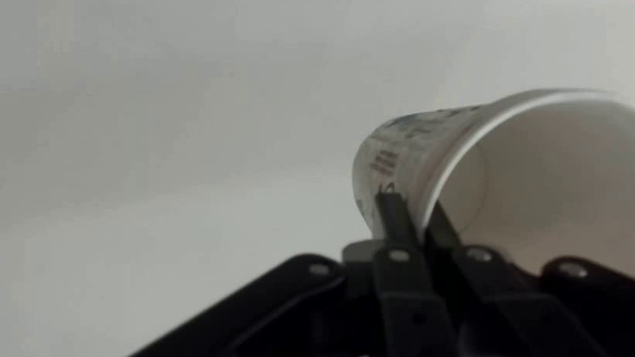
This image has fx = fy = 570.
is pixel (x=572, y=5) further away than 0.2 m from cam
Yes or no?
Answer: Yes.
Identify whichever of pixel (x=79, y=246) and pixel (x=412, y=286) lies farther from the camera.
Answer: Pixel (x=79, y=246).
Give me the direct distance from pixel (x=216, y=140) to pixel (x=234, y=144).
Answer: ~0.014 m.
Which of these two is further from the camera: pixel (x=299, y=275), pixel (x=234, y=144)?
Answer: Pixel (x=234, y=144).
